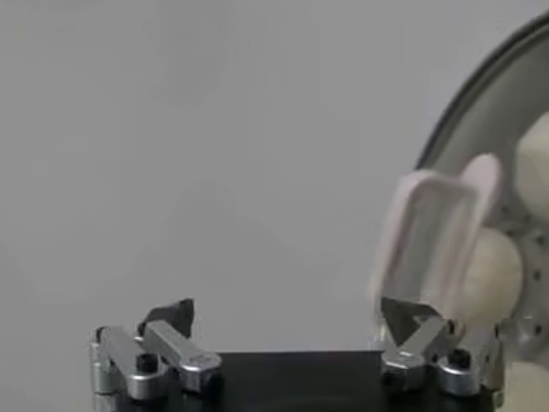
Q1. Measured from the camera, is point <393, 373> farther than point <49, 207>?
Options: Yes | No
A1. No

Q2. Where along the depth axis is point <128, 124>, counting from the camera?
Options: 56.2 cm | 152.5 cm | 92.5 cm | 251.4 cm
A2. 56.2 cm

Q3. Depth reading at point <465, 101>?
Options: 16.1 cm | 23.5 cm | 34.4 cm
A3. 34.4 cm

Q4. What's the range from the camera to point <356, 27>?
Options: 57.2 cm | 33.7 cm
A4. 57.2 cm

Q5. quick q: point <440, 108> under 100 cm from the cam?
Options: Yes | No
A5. Yes

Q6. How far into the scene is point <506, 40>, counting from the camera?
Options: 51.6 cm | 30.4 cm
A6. 30.4 cm

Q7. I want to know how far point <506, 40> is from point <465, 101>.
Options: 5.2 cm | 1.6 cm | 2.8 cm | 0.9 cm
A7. 5.2 cm

